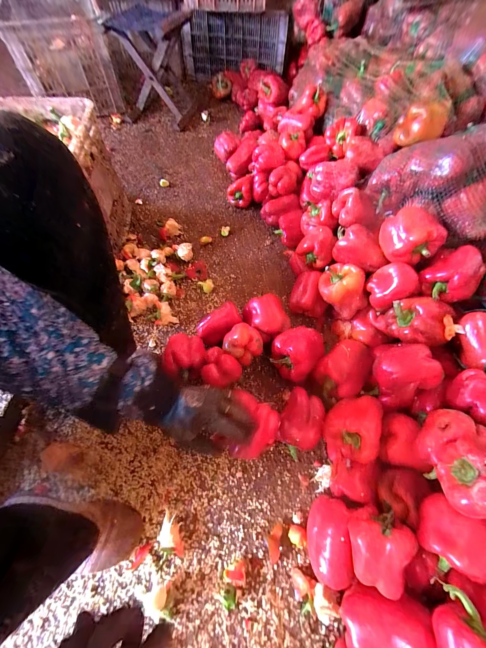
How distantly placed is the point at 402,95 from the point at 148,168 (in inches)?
34.55

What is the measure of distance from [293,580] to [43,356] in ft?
1.703

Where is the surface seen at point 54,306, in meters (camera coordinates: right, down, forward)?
(-0.258, -0.024, 0.348)

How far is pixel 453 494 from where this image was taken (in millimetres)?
330

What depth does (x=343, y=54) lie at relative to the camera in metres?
0.930

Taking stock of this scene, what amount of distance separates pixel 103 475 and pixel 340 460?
1.531 feet

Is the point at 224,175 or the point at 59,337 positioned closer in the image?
the point at 59,337

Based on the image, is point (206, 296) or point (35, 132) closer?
point (35, 132)

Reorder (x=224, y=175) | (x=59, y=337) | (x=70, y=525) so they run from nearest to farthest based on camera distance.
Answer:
(x=59, y=337), (x=70, y=525), (x=224, y=175)

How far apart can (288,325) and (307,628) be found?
50.7 centimetres

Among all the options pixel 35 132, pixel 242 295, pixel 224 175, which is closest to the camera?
pixel 35 132

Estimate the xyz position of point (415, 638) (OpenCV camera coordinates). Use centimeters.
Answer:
(21.3, 38.8, 31.3)

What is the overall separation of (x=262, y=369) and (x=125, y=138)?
4.024ft

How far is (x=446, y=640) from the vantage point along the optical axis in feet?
0.957

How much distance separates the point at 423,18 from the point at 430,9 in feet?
0.106

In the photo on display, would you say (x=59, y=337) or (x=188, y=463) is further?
(x=188, y=463)

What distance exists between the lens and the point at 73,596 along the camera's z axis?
415mm

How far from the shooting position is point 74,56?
110.2cm

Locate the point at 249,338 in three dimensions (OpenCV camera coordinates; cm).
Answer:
(1.3, 3.0, 53.4)

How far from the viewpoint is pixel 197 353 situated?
20.83 inches

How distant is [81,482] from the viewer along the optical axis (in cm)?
48.4

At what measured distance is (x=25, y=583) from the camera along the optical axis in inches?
13.21

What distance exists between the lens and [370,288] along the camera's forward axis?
1.822ft
